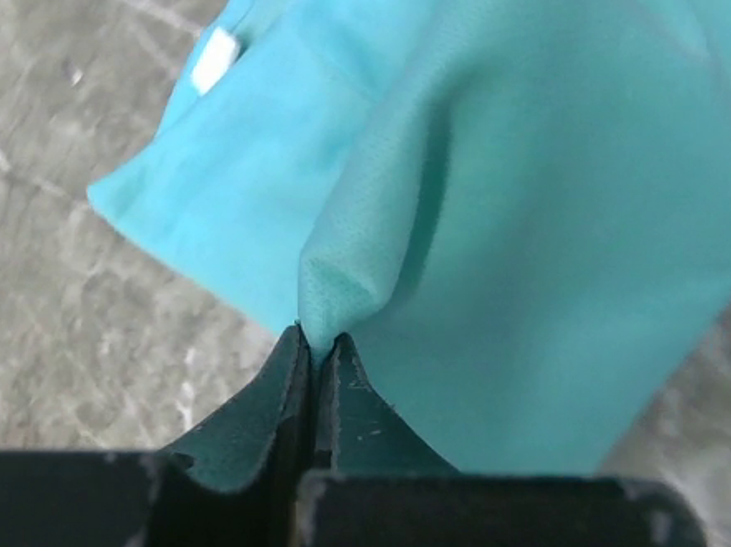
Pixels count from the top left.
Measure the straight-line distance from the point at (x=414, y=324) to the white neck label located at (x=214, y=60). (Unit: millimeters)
Approx. 178 millimeters
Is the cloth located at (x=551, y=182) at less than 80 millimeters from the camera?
No
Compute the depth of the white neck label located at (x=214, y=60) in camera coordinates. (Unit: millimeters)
Approx. 280 millimeters
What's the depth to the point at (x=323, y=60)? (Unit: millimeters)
Approx. 261 millimeters
